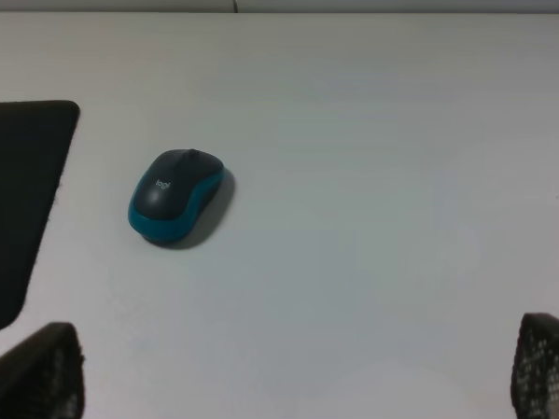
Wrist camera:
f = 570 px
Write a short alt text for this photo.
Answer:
Black and teal computer mouse on a white table
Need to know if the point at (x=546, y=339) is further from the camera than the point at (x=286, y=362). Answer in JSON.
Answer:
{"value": false}
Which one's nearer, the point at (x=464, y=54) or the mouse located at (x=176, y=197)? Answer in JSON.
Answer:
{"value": "mouse located at (x=176, y=197)"}
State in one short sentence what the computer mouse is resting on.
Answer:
The computer mouse is on a white tabletop.
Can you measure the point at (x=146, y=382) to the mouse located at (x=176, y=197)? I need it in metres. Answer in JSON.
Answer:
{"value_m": 0.139}
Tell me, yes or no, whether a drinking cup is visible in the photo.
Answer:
No
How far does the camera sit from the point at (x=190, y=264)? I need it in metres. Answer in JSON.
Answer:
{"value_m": 0.448}
